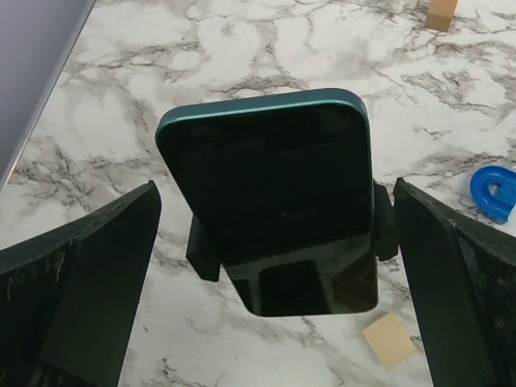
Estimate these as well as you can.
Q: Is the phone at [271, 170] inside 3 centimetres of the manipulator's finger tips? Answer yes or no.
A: yes
